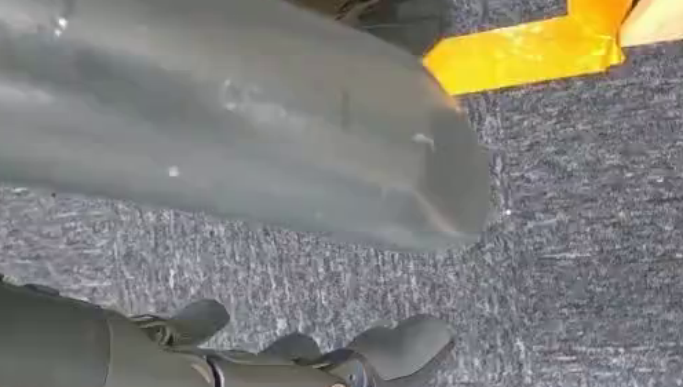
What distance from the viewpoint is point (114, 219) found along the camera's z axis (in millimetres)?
754

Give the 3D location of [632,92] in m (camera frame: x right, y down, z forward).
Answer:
(0.278, -0.097, 0.596)

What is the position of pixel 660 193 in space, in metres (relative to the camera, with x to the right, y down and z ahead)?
(0.302, 0.000, 0.593)

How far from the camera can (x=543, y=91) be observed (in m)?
0.62

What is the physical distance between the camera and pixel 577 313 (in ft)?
2.02

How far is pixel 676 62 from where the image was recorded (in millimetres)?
586

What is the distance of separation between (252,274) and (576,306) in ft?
1.16

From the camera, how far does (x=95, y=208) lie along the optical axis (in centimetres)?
76.2

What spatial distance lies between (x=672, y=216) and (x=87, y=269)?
0.68 meters

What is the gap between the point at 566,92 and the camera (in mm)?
611

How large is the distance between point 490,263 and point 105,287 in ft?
1.59

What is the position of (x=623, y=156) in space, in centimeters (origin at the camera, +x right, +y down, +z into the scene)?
(27.1, -3.6, 60.0)

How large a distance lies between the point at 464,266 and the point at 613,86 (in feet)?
0.75

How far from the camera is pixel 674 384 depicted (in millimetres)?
596

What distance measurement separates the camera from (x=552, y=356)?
2.044 feet

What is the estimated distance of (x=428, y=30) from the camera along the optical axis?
63.0cm
